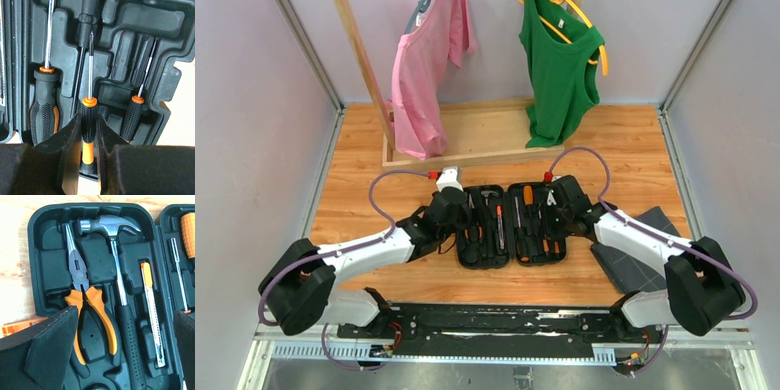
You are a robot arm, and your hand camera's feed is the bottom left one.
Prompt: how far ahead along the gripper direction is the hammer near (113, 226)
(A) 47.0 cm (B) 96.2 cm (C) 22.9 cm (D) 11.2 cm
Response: (D)

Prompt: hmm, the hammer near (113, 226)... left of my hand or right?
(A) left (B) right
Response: (A)

